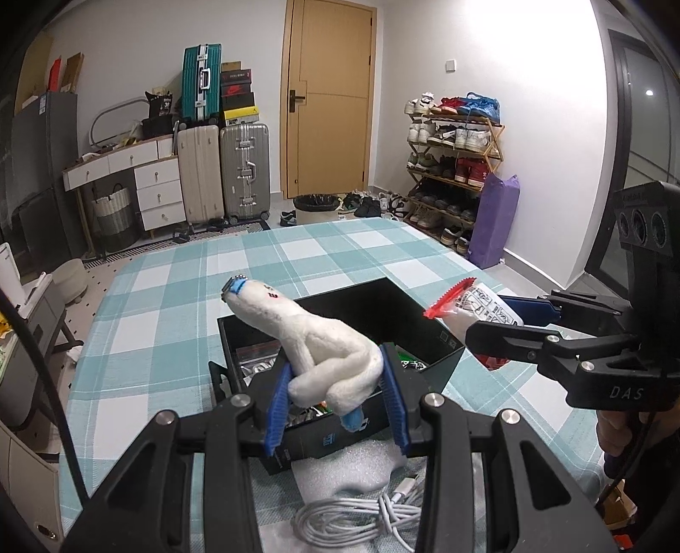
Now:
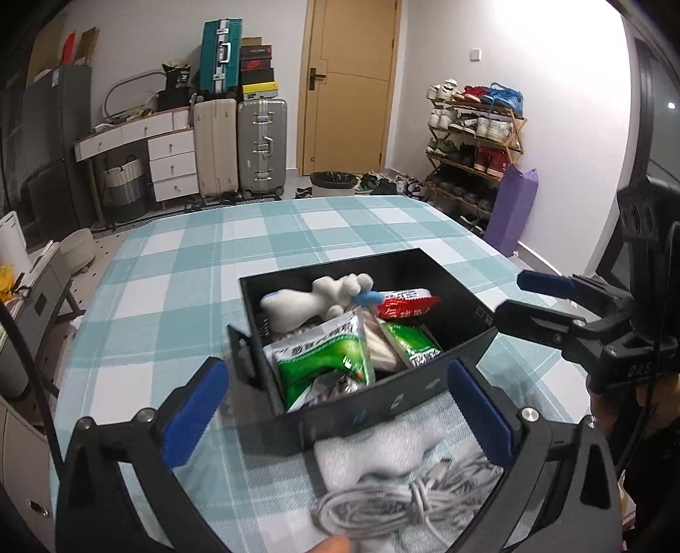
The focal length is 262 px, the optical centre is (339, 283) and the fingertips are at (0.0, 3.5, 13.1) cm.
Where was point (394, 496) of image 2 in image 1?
[364, 509]
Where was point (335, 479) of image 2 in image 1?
[311, 495]
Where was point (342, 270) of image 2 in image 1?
[314, 303]
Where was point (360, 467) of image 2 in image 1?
[332, 483]
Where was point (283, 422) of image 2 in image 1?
[262, 444]
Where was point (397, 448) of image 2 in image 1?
[366, 465]
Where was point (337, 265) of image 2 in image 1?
[307, 300]
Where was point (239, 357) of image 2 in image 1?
[220, 390]
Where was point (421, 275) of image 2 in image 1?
[390, 303]
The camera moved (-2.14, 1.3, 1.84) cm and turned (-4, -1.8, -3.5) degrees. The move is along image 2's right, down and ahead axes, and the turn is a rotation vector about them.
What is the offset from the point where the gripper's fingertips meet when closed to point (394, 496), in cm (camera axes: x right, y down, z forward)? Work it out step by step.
Match in image 1: (364, 509)
Lens distortion: too large to triangulate
Depth ≈ 11.3 cm
Right of the camera ≈ 3.3 cm
Down from the camera ≈ 12.5 cm
Offset = (right, down, depth) - fingertips = (3.3, 12.5, 11.3) - (0.0, 3.5, 13.1) = (3.3, 9.0, -1.8) cm
Between the fingers? no
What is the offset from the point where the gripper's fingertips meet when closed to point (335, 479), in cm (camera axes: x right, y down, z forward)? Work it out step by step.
Match in image 1: (311, 495)
Lens distortion: too large to triangulate
Depth ≈ 12.5 cm
Right of the camera ≈ -0.2 cm
Down from the camera ≈ 11.8 cm
Offset = (right, down, depth) - fingertips = (-0.2, 11.8, 12.5) - (0.0, 3.5, 13.1) = (-0.2, 8.3, -0.6) cm
Between the fingers? no
